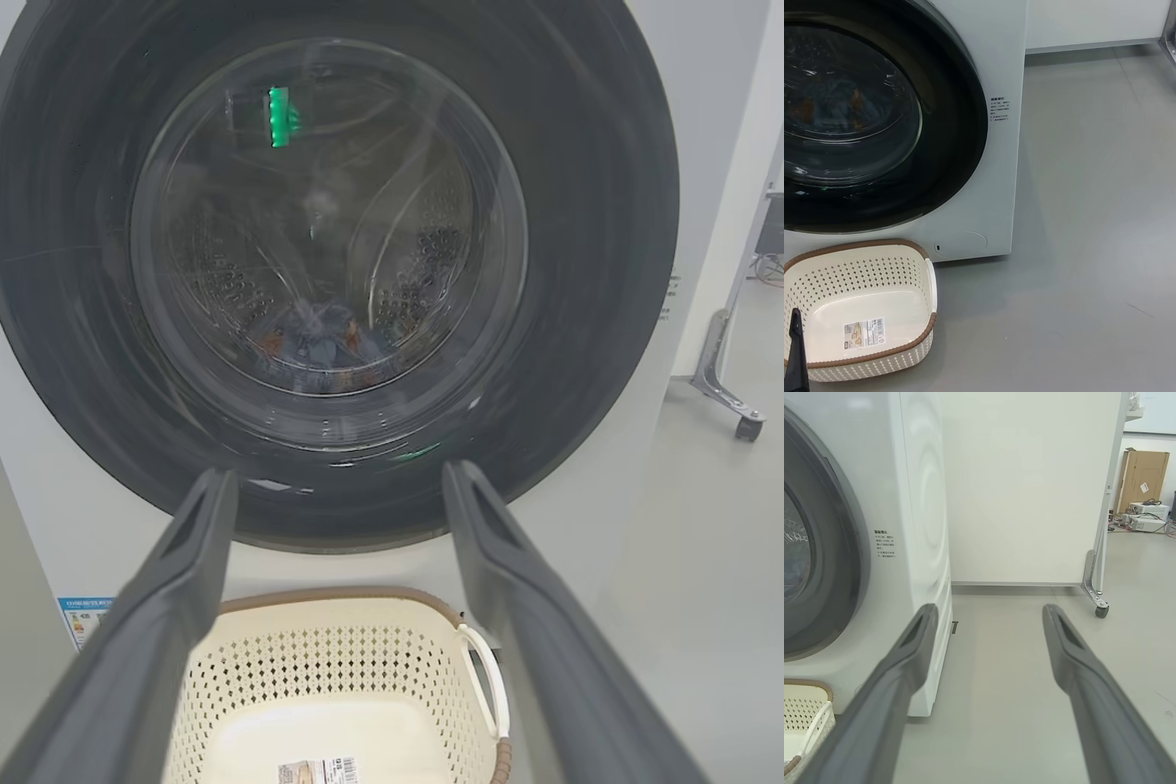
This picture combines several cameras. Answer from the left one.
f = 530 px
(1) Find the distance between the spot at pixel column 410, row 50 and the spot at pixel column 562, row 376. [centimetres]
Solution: 25.9 cm.
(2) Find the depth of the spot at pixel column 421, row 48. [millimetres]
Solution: 362 mm.
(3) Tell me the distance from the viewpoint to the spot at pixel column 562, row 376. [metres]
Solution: 0.440 m.
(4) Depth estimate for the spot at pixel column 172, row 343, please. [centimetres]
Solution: 42.4 cm.
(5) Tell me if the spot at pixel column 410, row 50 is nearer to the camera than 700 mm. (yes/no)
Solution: Yes.
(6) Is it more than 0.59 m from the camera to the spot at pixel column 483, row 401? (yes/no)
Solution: No.
